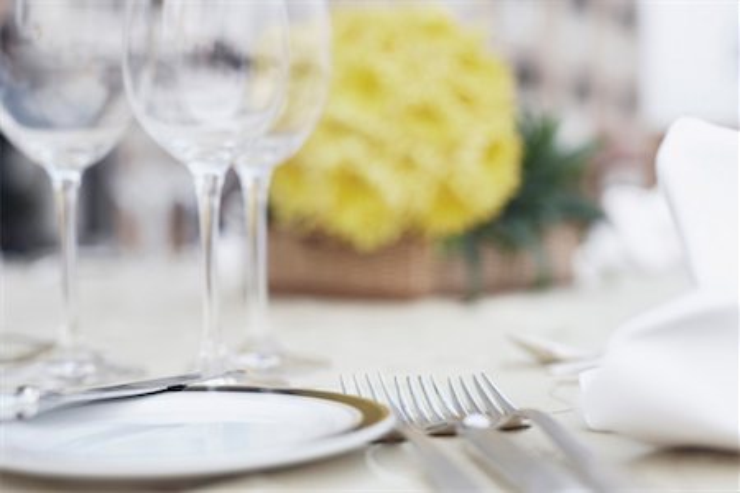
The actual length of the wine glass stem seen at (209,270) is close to 10.4 cm.
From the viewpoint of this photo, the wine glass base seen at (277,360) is 97.7 cm away.
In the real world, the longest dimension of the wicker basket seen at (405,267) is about 23.6 cm.
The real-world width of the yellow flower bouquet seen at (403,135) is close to 18.3 cm.
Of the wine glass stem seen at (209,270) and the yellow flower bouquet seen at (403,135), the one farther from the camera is the yellow flower bouquet.
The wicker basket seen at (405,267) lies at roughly 128.0 cm from the camera.
